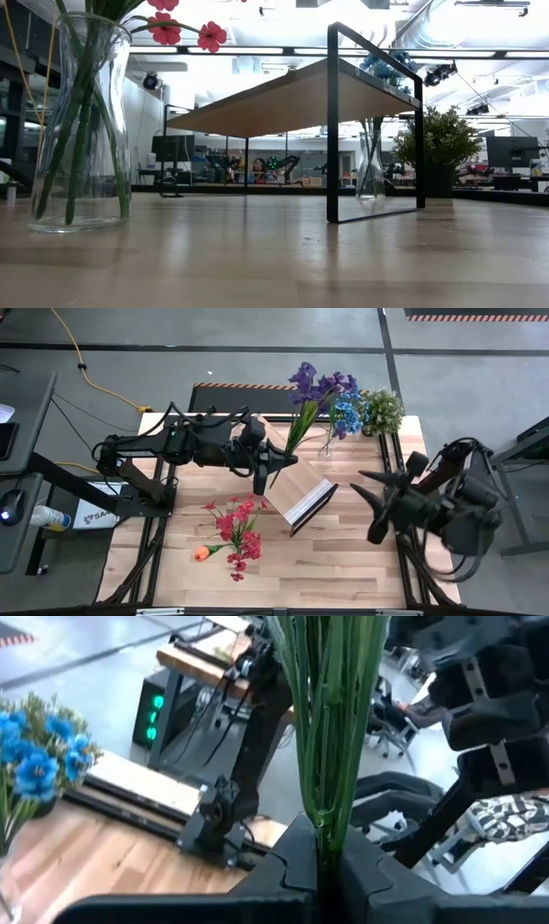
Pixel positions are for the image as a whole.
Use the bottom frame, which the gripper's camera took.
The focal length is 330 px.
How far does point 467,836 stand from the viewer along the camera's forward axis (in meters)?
1.91

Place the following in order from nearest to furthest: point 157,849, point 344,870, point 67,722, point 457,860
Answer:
point 344,870 → point 67,722 → point 157,849 → point 457,860

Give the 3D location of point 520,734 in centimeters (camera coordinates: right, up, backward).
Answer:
(18.5, 2.7, -23.2)

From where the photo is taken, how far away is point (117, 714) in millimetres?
2418

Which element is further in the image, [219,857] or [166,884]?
[219,857]

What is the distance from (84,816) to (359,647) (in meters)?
0.70

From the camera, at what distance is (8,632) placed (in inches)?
108.17

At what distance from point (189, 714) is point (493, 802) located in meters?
2.08

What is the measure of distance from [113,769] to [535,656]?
778 mm

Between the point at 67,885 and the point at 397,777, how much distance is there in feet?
7.30

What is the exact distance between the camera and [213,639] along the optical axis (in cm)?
192.7

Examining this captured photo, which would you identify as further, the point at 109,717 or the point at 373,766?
the point at 373,766

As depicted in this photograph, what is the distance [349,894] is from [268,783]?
2.52 m

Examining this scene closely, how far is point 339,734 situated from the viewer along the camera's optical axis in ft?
0.28

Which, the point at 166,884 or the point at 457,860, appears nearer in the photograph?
the point at 166,884

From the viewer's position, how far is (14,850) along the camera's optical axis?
1.798ft

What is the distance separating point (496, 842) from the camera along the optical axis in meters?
1.73

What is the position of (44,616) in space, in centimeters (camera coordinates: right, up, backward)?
(-220.5, 147.9, -323.1)

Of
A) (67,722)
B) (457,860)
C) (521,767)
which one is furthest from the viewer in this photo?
(457,860)

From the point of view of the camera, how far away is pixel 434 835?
1.913 feet

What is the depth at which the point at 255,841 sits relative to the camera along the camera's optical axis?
0.74 meters

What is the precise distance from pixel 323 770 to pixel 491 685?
214mm

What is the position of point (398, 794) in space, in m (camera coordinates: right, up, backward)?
(0.816, -0.162, -2.090)
